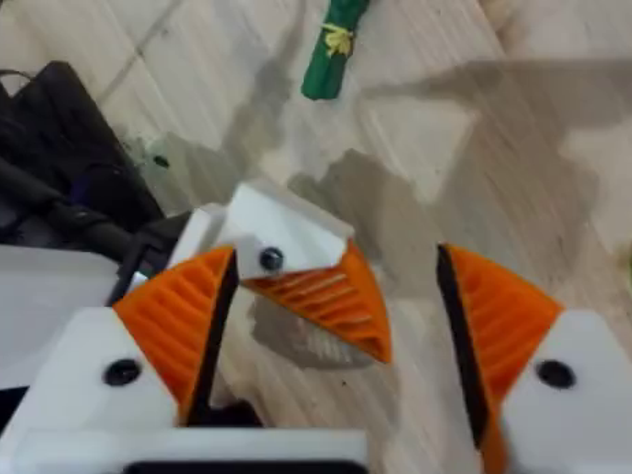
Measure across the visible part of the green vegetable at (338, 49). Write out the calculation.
True span ~ 2.6 cm
Edges: (316, 42), (352, 54)
Span in pixels = sqrt((352 - 316)**2 + (54 - 42)**2) = 38 px
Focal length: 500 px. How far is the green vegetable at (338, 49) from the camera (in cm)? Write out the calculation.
Depth = focal length * true span / span in pixels = 500 * 2.6 / 38 = 34.2 cm
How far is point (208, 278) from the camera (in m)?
0.157
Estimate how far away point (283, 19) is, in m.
0.355
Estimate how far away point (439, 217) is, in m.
0.362
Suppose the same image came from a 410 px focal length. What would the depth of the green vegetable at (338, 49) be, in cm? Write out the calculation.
Depth = focal length * true span / span in pixels = 410 * 2.6 / 38 = 28.1 cm
